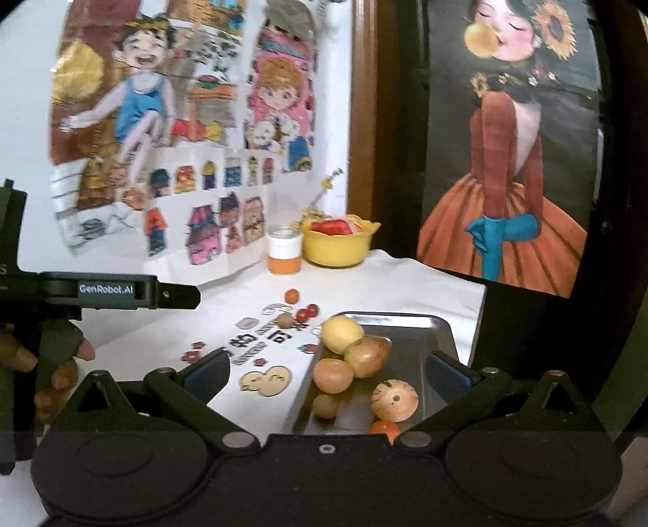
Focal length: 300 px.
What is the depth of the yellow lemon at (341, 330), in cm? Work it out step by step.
Actual span ≈ 5.7 cm
Opposite edges: (324, 345), (354, 320)
Span in the image = √((354 − 324)² + (345 − 320)²) = 39 px
Depth = focal length × actual span ÷ span in the image = 300 × 5.7 ÷ 39 = 43.8 cm
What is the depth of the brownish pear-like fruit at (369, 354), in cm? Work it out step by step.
Actual span ≈ 4.8 cm
Opposite edges: (360, 339), (379, 370)
Span in the image = √((379 − 360)² + (370 − 339)²) = 36 px
Depth = focal length × actual span ÷ span in the image = 300 × 4.8 ÷ 36 = 40.0 cm
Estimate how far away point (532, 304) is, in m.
0.90
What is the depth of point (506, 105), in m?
0.72
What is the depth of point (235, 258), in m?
0.62
